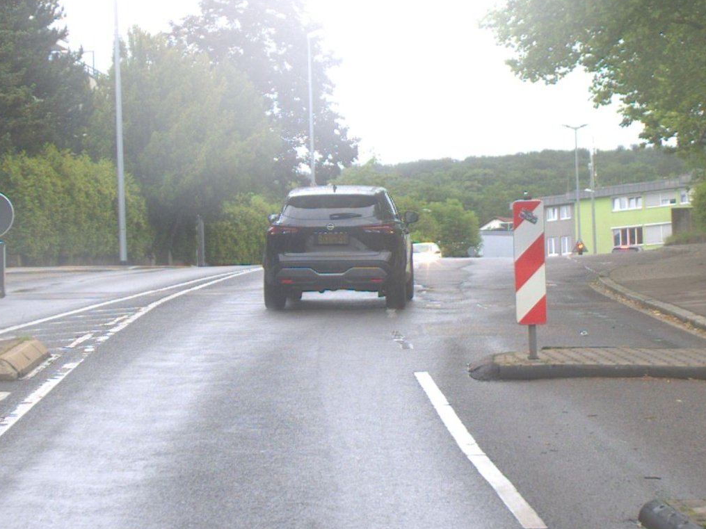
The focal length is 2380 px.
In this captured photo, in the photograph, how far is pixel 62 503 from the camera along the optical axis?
38.1 feet

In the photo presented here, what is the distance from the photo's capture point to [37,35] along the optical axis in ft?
215

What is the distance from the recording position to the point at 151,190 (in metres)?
78.4

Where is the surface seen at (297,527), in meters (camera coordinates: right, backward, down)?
(-0.25, -10.92, 1.19)

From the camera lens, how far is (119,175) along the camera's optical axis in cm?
7373

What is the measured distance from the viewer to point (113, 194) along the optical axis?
71.7m

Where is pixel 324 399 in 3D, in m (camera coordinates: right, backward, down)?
(-0.21, -17.09, 0.96)

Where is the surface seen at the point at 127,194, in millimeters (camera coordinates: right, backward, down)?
(-7004, -73955, -2162)

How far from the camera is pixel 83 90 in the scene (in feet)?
253

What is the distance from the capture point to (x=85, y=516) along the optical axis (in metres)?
10.6

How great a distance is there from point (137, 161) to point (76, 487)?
222 ft

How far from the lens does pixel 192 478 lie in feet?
40.9

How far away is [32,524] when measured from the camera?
10.2m
